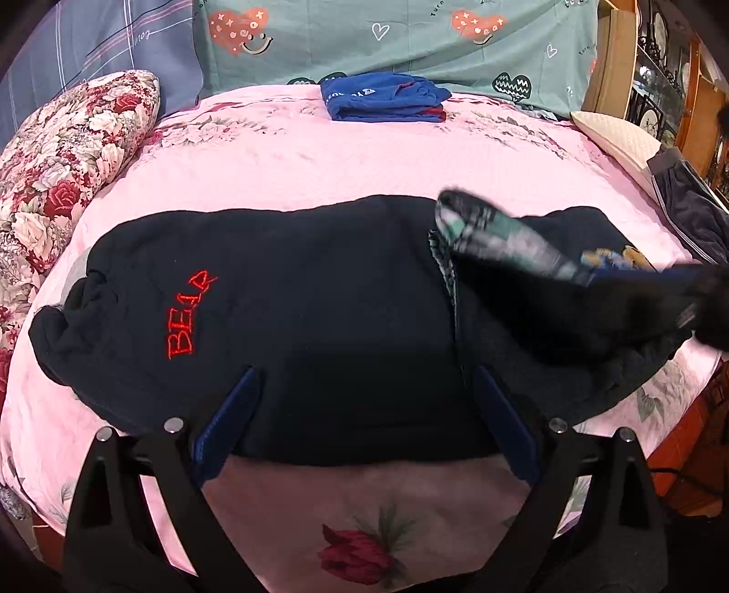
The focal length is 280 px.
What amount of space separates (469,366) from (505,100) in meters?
0.82

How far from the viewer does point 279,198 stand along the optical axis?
243mm

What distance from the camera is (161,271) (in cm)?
13.6

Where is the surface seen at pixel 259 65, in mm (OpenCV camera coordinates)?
(-253, -545, 478)

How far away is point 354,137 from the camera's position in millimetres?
349

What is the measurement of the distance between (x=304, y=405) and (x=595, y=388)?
0.15 meters

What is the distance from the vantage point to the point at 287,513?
0.264 ft

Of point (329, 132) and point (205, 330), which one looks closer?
point (205, 330)

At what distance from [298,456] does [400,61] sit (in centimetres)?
76.0

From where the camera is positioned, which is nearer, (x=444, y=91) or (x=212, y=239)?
(x=212, y=239)

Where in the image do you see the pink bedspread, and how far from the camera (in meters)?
(346, 159), 0.300 meters

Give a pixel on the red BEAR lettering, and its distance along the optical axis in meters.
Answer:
[189,315], 0.125 meters

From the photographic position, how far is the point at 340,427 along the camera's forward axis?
0.330ft

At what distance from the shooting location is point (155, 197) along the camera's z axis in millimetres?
257

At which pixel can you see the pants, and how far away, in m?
(292, 309), 0.134 m

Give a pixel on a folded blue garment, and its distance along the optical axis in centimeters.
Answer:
(387, 98), 39.4 centimeters

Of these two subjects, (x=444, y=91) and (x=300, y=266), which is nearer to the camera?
(x=300, y=266)

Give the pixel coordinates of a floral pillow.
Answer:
(59, 159)

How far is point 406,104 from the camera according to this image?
1.298ft

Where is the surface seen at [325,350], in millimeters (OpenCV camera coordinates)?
(-17, 26, 121)

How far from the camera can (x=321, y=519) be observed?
80 millimetres

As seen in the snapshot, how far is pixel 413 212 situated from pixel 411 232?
24 mm
